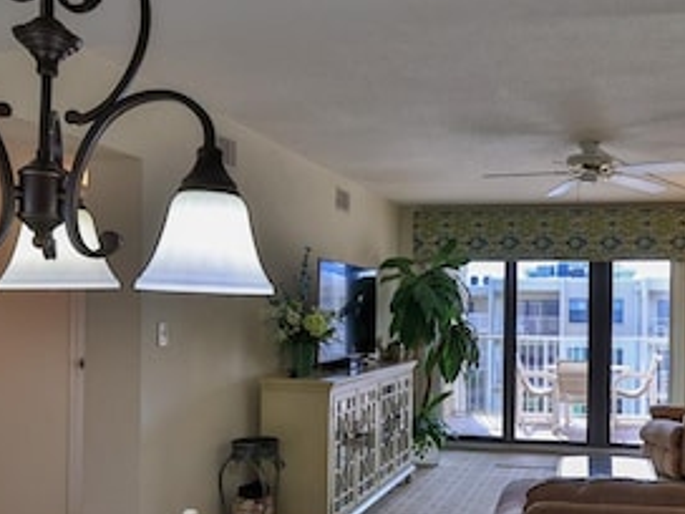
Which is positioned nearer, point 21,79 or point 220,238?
point 220,238

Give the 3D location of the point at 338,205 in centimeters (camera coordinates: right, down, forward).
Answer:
(1, -38, 580)

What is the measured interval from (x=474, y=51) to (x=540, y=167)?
2.38 m

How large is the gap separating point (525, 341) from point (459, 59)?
4635 mm

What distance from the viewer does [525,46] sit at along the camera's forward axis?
9.38 ft

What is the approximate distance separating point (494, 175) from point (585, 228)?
1837 mm

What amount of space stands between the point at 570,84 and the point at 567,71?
18 centimetres

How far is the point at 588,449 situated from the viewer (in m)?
6.74

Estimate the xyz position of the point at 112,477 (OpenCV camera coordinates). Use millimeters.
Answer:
(-1024, 1020, 3623)

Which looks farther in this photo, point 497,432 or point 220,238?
point 497,432

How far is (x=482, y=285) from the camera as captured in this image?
7.39 meters

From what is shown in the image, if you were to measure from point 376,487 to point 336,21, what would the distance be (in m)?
3.79

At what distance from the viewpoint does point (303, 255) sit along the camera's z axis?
5.06m

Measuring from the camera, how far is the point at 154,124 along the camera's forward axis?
3.77m

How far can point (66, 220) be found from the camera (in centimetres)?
125

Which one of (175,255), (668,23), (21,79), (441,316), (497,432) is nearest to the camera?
(175,255)

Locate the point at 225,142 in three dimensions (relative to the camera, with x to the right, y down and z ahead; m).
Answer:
(-0.57, -0.58, 4.11)

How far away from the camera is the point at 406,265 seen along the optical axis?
607 centimetres

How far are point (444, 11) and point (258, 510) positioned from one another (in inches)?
118

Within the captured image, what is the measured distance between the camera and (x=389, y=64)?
3.20 metres

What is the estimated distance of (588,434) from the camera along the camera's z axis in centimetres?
685

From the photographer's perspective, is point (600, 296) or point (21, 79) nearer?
point (21, 79)

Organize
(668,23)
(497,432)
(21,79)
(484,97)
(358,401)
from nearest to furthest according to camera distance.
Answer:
(668,23) < (21,79) < (484,97) < (358,401) < (497,432)
